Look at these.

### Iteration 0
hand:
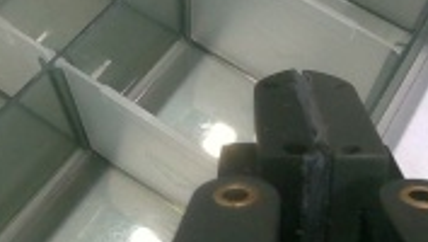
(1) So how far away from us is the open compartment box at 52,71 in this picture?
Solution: 11.9 cm.
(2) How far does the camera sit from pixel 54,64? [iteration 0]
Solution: 11.8 cm.
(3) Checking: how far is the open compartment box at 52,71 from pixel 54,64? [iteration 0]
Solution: 0.2 cm.

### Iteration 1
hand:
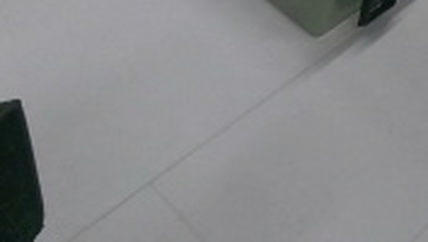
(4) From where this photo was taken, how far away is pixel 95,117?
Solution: 23.7 cm.
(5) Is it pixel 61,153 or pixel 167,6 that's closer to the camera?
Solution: Pixel 61,153.
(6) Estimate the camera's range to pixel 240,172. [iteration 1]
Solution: 22.4 cm.
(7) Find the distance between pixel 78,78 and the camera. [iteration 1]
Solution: 24.9 cm.
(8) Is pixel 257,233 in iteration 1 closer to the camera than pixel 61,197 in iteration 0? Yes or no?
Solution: No.
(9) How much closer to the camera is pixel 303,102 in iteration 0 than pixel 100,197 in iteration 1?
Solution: 12.0 cm.
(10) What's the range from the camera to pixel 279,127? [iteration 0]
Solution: 8.7 cm.
